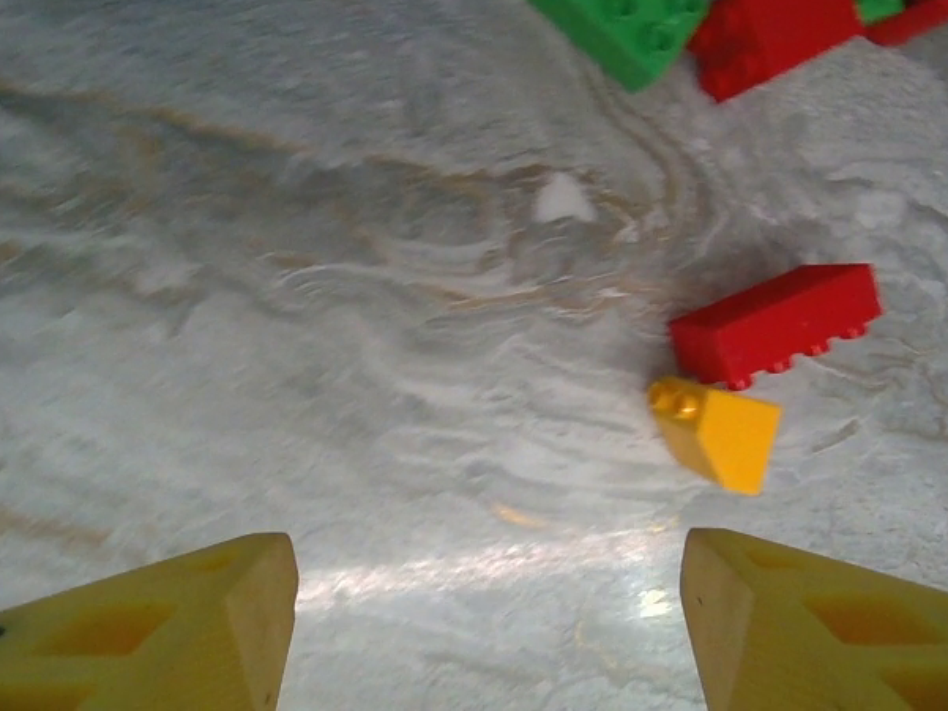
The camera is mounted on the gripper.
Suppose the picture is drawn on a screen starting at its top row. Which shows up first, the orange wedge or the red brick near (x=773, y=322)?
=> the red brick
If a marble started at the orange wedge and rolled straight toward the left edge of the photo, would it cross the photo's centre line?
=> yes
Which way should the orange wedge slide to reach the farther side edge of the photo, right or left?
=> left
